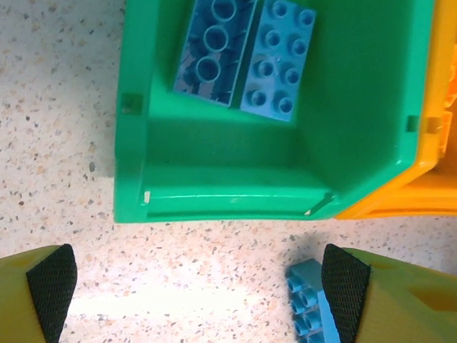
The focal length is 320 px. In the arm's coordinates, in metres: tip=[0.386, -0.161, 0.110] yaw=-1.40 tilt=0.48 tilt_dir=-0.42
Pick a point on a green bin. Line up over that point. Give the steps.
Green bin: pixel (260, 171)
Where the gripper would land: (165, 211)
Error right in the image ≈ 0.057 m
Error up in the image ≈ 0.013 m
Image right, in the arm's axes = (cos(yaw), sin(yaw)) = (cos(-1.40), sin(-1.40)) = (0.170, -0.985)
Image up, in the arm's axes = (-sin(yaw), cos(yaw)) = (0.985, 0.170)
Move = error right · image right + error up · image up = 0.057 · (0.170, -0.985) + 0.013 · (0.985, 0.170) = (0.022, -0.054) m
Target = tip + move = (0.386, -0.161) + (0.022, -0.054) = (0.408, -0.215) m
Length of the move = √(0.022² + (-0.054)²) = 0.058 m
Lined up already (within 0.02 m)? 0.058 ≥ 0.02, so no
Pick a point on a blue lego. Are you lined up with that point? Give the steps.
Blue lego: pixel (305, 302)
Where the gripper would land: (165, 211)
Error right in the image ≈ 0.090 m
Error up in the image ≈ -0.068 m
Image right, in the arm's axes = (cos(yaw), sin(yaw)) = (cos(-1.40), sin(-1.40)) = (0.170, -0.985)
Image up, in the arm's axes = (-sin(yaw), cos(yaw)) = (0.985, 0.170)
Move = error right · image right + error up · image up = 0.090 · (0.170, -0.985) + (-0.068) · (0.985, 0.170) = (-0.052, -0.100) m
Target = tip + move = (0.386, -0.161) + (-0.052, -0.100) = (0.334, -0.261) m
Length of the move = √((-0.052)² + (-0.100)²) = 0.113 m
Lined up (within 0.02 m)? 0.113 ≥ 0.02, so no
